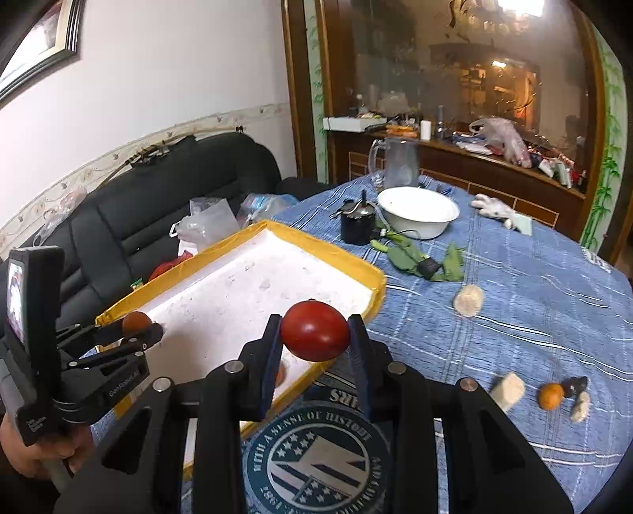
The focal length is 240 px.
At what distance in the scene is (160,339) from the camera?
0.631 feet

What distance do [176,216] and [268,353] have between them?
993 mm

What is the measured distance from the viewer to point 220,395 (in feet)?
0.205

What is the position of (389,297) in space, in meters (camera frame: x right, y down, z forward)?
(0.095, 0.047, 0.295)

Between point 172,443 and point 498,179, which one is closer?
point 172,443

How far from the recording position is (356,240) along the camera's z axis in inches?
15.40

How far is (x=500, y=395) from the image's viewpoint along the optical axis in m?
0.151

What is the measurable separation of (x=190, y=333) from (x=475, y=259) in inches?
17.11

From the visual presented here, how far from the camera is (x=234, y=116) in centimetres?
115.8

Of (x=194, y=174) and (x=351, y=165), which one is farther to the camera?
(x=351, y=165)

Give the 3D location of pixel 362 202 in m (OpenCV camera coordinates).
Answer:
(0.078, -0.093, 0.373)

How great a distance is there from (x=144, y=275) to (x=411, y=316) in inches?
36.48

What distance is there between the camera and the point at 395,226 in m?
0.386

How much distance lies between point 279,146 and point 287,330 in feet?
5.157

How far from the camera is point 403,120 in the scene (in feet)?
3.080

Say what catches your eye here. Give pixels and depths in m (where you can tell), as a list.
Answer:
- clear jug (398, 162)
- white bowl (415, 212)
- round table (534, 285)
- dark wooden sideboard (475, 158): 0.665 m

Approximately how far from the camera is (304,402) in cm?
19.9
